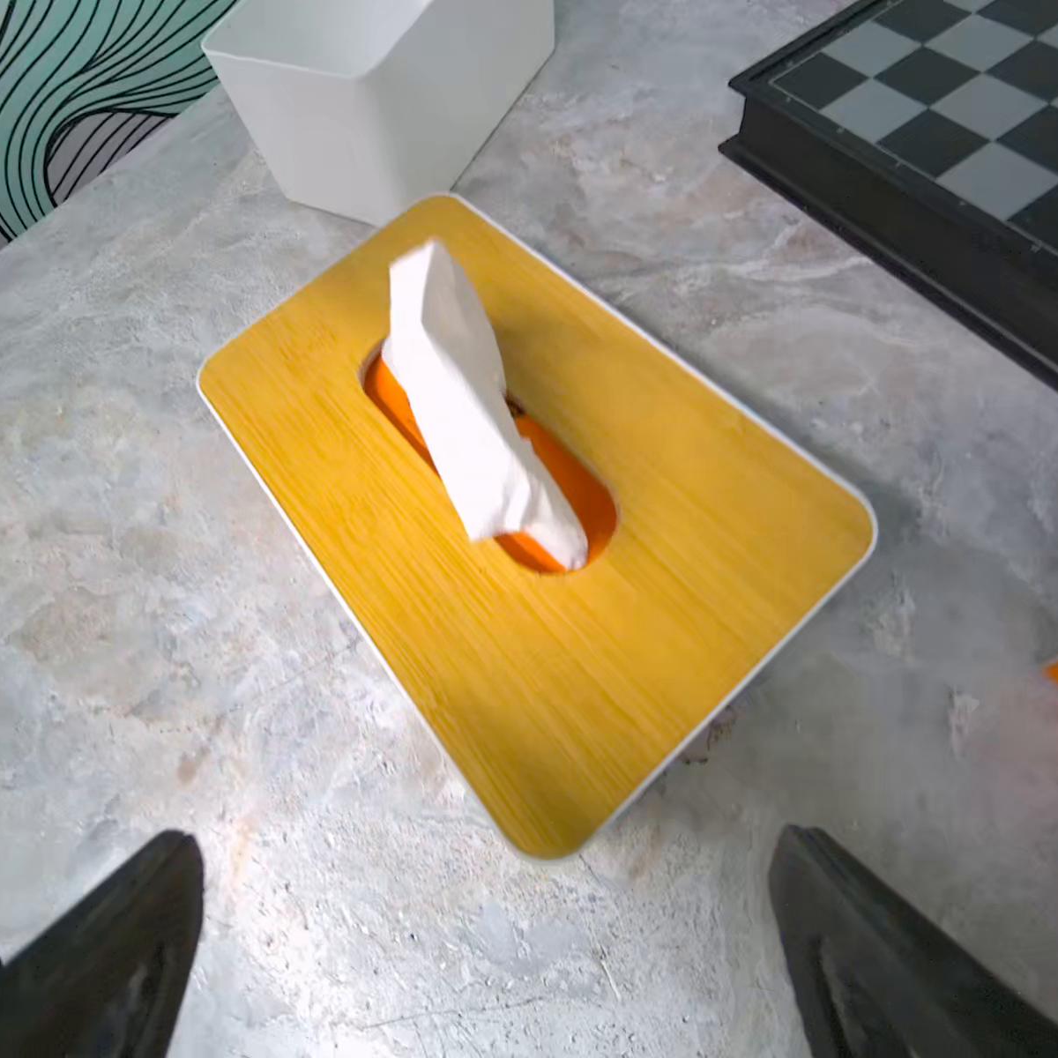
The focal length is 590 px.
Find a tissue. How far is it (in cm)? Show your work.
Position in the image: (443, 361)
Opposite edges: (399, 258), (522, 532)
Span in pixels = sqrt((522 - 399)^2 + (532 - 258)^2) = 300 px
Physical span: about 6.8 cm
Distance = focal length * physical span / span in pixels = 590 * 6.8 / 300 = 13.4 cm
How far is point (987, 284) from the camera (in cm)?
25.9
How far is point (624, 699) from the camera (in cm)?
15.6
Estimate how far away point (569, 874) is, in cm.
22.0
